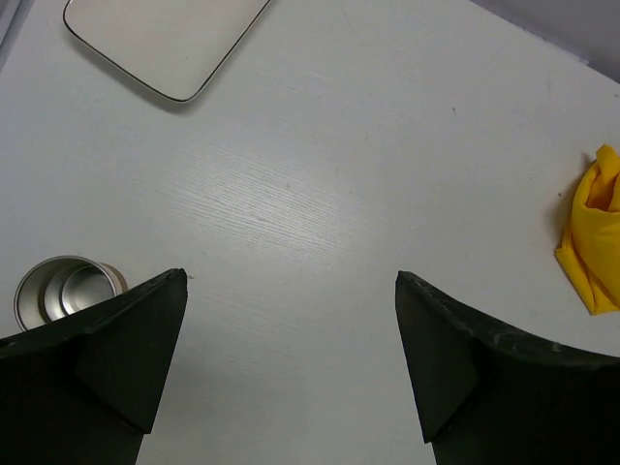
- Need the left-right offset of the white plate located at x=160, y=39 wrt the fingertips. Report lengths in millimeters. Number only. Count right as positive.
= -160
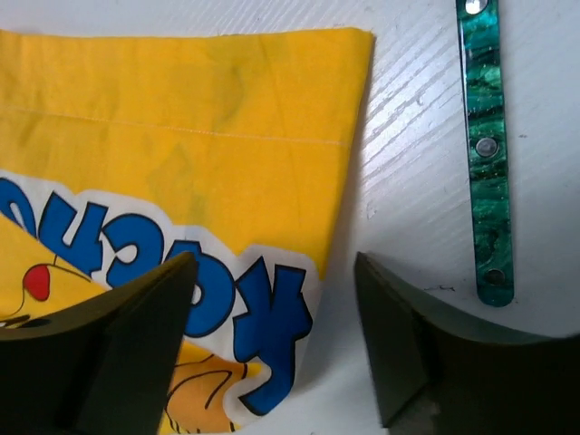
- Need the left-right offset of the green marbled handle located at x=485, y=154 wrt the fingertips. Report lengths in millimeters. Number only. Use signs: + is right.
= 73
